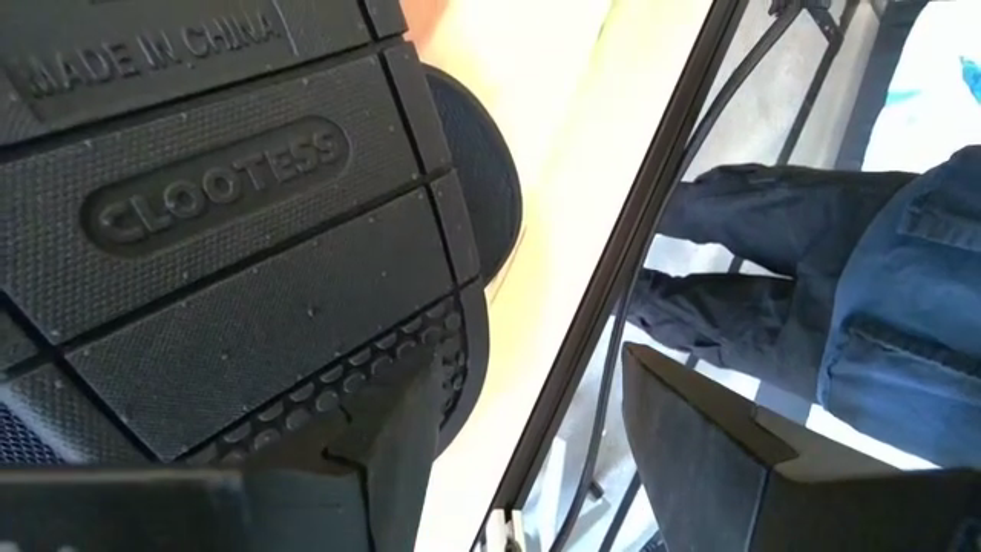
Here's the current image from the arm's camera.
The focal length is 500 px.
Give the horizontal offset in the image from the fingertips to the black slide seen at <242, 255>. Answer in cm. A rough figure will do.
left: 6
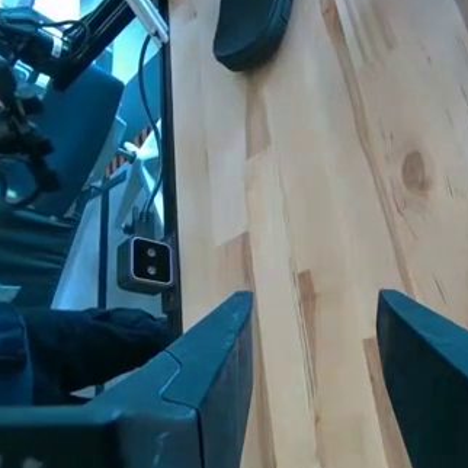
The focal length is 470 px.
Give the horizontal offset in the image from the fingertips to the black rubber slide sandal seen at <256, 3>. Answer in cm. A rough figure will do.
left: 3
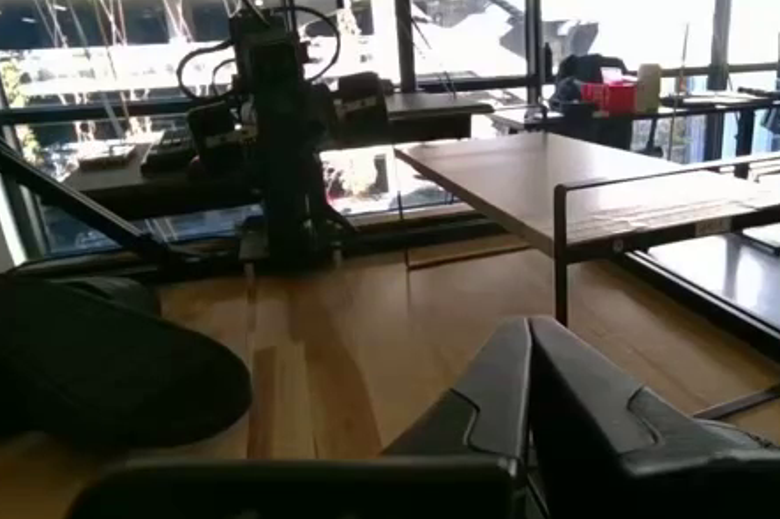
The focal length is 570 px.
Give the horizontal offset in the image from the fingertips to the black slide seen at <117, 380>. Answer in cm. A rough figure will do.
left: 25
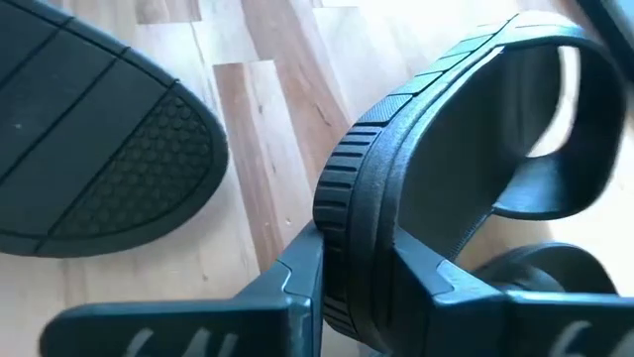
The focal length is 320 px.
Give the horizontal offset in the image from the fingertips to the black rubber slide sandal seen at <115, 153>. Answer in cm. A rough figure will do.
left: 11
